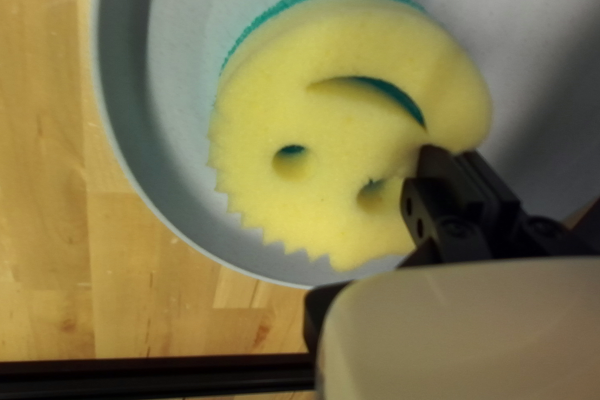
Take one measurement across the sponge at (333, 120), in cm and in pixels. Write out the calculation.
True size ≈ 7.6 cm
Opposite edges: (232, 55), (413, 172)
Size in the image = √((413 - 232)² + (172 - 55)²) = 216 px
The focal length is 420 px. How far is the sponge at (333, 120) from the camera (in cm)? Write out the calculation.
Depth = focal length · true size / size in the image = 420 · 7.6 / 216 = 14.8 cm
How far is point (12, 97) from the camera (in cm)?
16.2
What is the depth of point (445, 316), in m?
0.069
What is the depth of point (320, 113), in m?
0.140
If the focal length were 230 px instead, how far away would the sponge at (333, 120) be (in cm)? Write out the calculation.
Depth = focal length · true size / size in the image = 230 · 7.6 / 216 = 8.1 cm
